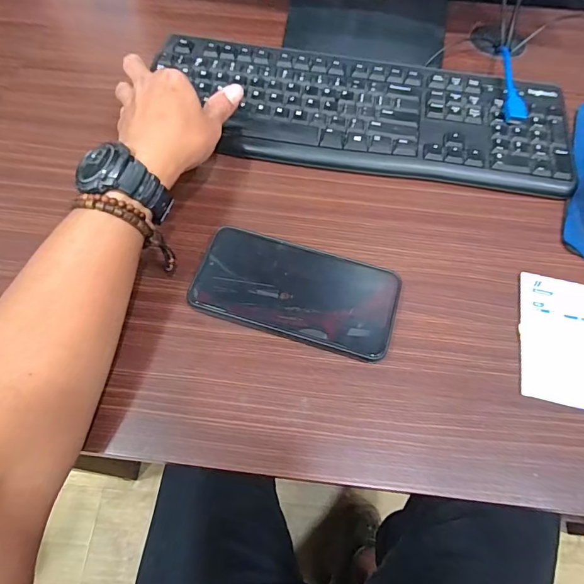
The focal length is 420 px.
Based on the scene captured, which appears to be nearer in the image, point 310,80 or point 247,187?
point 247,187

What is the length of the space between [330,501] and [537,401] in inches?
28.96

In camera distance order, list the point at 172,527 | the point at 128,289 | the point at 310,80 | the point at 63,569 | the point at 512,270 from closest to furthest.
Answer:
1. the point at 128,289
2. the point at 512,270
3. the point at 310,80
4. the point at 172,527
5. the point at 63,569

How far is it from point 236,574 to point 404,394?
13.97 inches

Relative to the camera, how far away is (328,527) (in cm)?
92.3

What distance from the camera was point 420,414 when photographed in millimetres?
306

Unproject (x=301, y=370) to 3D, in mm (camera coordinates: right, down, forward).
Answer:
(7, 60, 319)

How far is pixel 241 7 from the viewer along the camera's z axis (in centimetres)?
55.1

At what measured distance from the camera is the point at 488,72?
1.613 feet

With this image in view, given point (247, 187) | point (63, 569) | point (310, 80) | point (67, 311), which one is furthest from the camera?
point (63, 569)

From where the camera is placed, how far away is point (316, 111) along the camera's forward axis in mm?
421

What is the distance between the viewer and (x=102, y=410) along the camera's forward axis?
0.986ft

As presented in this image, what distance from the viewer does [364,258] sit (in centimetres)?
36.6

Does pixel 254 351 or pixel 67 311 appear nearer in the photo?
pixel 67 311

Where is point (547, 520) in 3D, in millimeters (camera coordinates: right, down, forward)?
(288, 258, 471)

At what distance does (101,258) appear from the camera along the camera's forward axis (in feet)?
0.900

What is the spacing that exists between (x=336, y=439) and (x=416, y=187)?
0.243 metres

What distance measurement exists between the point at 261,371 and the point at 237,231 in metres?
0.123

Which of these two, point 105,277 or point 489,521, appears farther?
point 489,521

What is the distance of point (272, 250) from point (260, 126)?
0.469 feet

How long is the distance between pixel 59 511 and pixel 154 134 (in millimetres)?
954

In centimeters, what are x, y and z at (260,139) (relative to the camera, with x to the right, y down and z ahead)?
(-3.1, -15.0, 41.1)

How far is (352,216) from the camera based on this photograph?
387 millimetres
